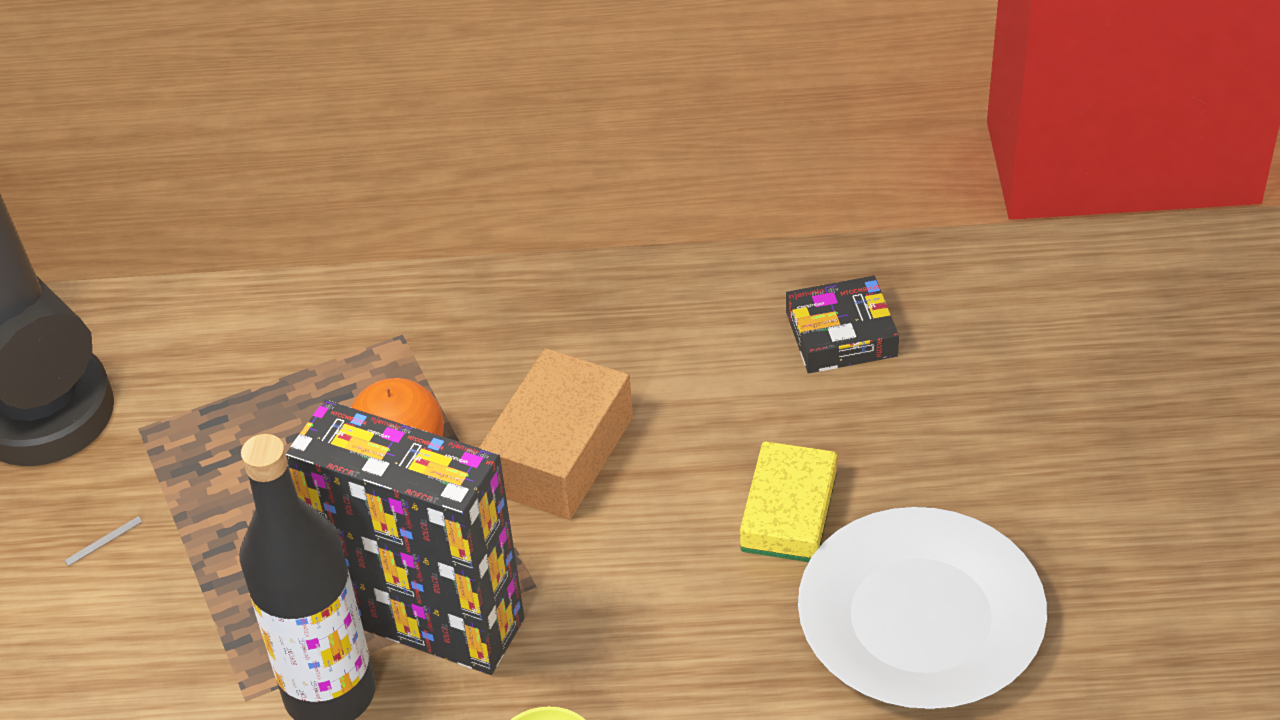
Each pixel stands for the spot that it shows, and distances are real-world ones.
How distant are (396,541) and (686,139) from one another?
1.944m

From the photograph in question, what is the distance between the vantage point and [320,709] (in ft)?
5.529

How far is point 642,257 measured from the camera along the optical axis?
205.1cm

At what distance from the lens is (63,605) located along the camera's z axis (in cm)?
180.3

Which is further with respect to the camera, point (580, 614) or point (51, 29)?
point (51, 29)

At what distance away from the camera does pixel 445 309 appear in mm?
2016

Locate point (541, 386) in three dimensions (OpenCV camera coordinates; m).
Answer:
(-0.086, 0.023, 1.865)

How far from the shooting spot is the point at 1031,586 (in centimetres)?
174.6

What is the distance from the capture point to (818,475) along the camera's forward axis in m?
1.818

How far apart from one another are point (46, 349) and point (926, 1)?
87.49 inches

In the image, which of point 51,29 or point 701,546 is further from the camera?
point 51,29

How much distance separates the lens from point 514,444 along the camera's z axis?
1.822m

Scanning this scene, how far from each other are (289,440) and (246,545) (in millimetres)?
347

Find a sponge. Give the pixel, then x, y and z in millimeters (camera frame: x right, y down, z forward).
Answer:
(788, 501), at (125, 119, 1801)

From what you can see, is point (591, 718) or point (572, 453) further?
point (572, 453)

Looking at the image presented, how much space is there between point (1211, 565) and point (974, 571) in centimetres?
19.7

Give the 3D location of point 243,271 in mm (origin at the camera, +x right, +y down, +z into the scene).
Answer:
(-383, -86, 2065)

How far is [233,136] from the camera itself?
11.699ft
